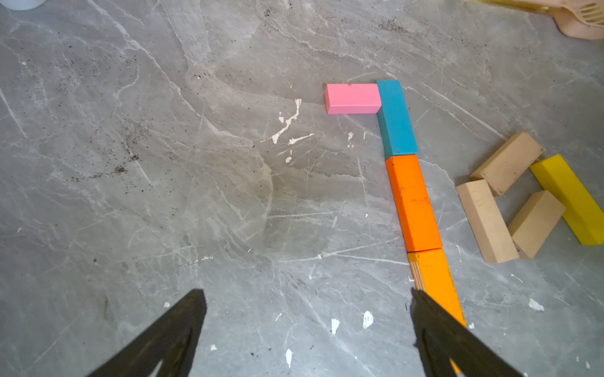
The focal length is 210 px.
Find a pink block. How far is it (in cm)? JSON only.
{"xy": [353, 97], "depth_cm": 23.5}
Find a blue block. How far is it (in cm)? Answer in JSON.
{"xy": [397, 117], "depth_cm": 23.4}
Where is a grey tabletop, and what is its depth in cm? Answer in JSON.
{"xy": [164, 163], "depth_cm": 20.5}
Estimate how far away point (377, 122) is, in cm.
24.6
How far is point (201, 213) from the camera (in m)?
0.20
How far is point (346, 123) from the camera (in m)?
0.24
